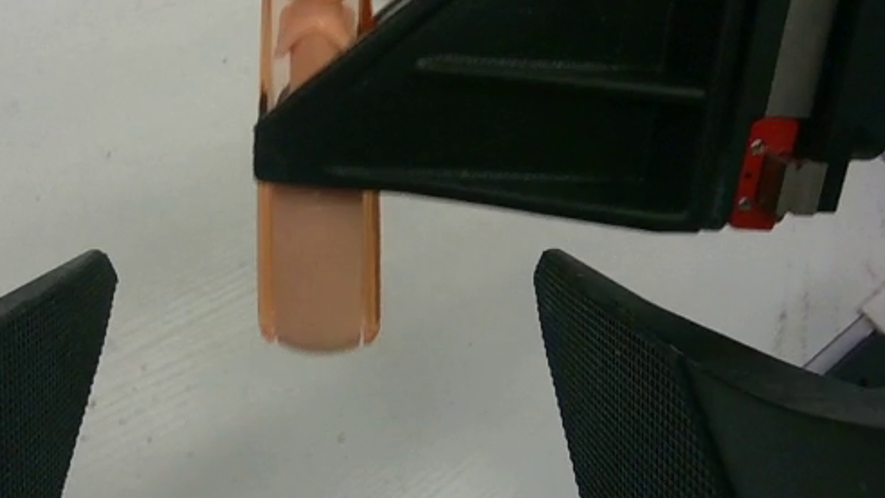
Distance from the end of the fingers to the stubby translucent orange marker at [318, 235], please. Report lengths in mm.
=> 19 millimeters.
